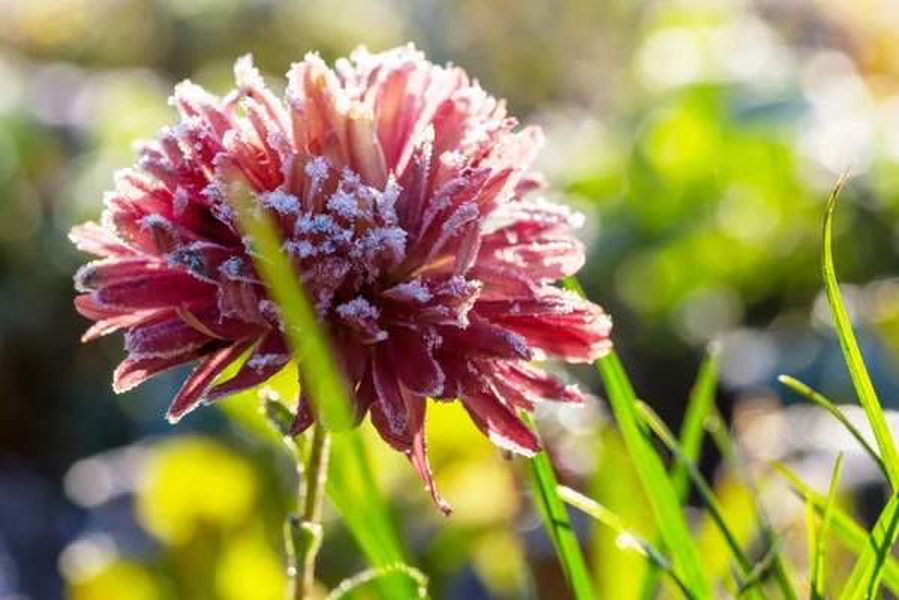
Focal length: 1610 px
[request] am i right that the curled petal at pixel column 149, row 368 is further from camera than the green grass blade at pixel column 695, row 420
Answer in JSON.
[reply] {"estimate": false}
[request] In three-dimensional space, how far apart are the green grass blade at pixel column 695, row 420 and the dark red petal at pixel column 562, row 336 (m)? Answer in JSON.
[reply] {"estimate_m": 0.032}
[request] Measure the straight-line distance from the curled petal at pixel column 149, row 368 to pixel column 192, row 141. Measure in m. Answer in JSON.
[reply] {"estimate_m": 0.023}
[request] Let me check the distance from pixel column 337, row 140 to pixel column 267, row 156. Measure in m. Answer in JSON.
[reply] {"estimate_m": 0.008}
